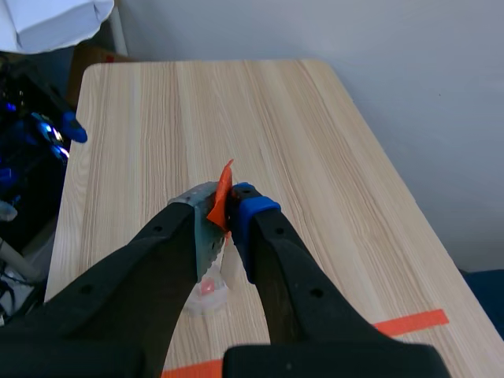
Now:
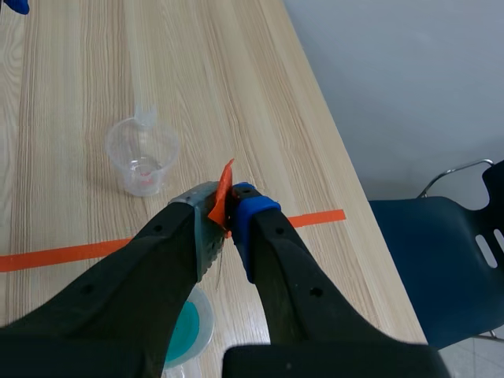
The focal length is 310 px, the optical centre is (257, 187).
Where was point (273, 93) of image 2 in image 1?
[337, 170]
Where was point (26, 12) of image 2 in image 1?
[85, 139]
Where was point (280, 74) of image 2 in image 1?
[342, 148]
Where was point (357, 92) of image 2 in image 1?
[426, 151]
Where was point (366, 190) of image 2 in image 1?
[450, 254]
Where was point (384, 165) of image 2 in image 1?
[469, 226]
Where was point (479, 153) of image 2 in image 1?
out of view
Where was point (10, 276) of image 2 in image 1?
out of view
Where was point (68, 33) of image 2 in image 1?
[130, 135]
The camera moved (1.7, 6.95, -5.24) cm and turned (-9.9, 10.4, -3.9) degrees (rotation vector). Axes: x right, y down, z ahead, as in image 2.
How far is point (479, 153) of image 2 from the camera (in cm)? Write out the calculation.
Match in image 1: out of view, so can't triangulate
Estimated depth ≈ 102.0 cm
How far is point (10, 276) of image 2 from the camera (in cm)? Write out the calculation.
Match in image 1: out of view, so can't triangulate
Estimated depth ≈ 36.9 cm
